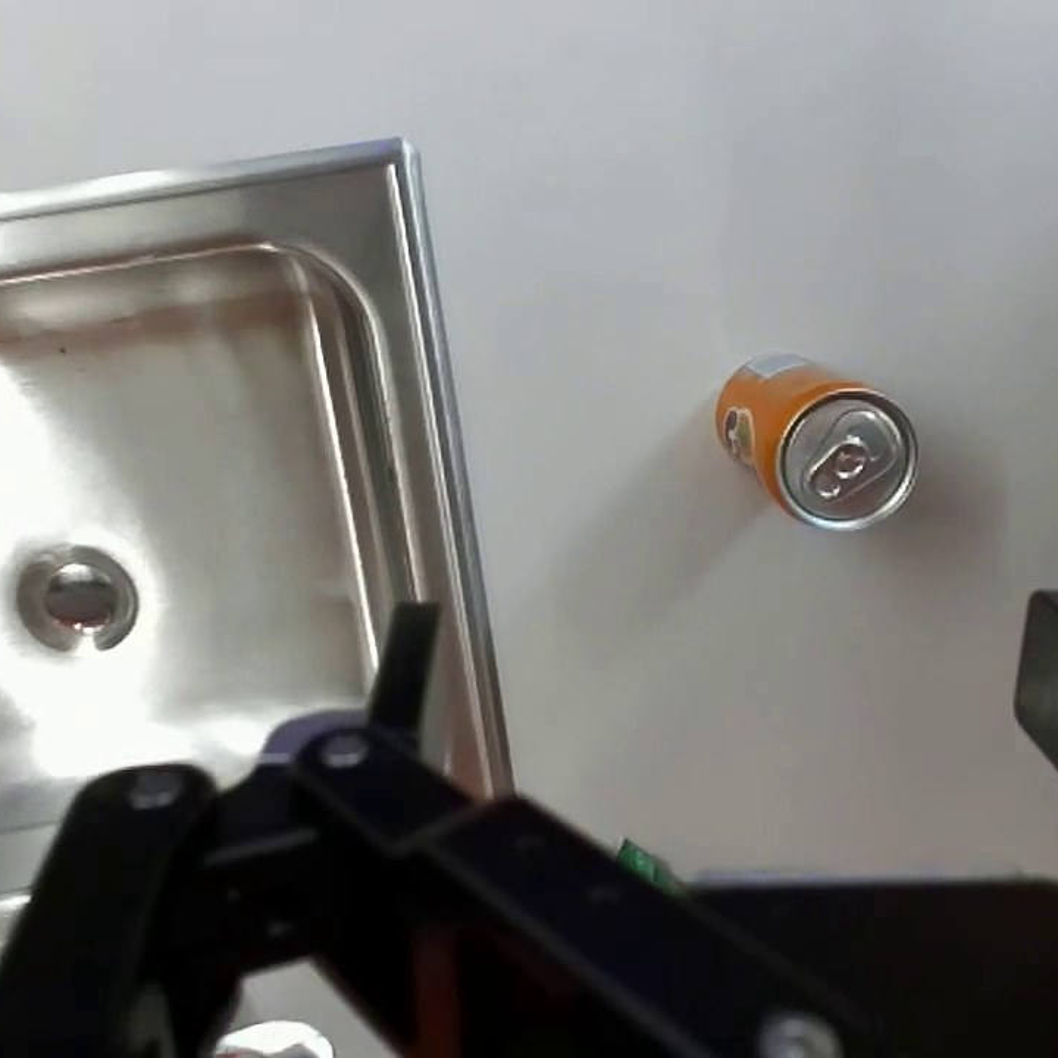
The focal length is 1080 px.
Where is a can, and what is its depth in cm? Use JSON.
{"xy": [819, 435], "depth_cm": 38.8}
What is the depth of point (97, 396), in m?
0.562
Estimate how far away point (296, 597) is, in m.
0.590
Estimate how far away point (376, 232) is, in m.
0.459
